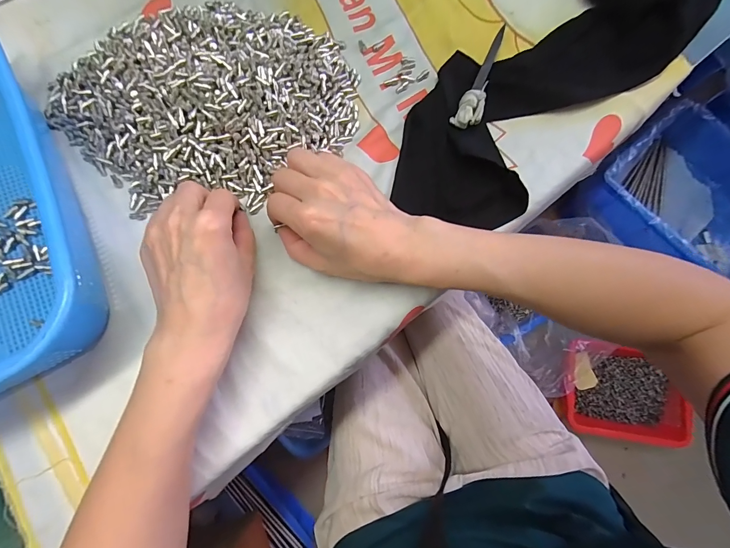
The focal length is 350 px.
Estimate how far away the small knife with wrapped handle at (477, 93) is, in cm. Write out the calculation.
Endpoints: (506, 25), (451, 124)
Real size ≈ 9.9 cm
Apparent size = √((506 − 451)² + (124 − 25)²) = 113 px
Distance = focal length × real size / apparent size = 350 × 9.9 / 113 = 30.7 cm
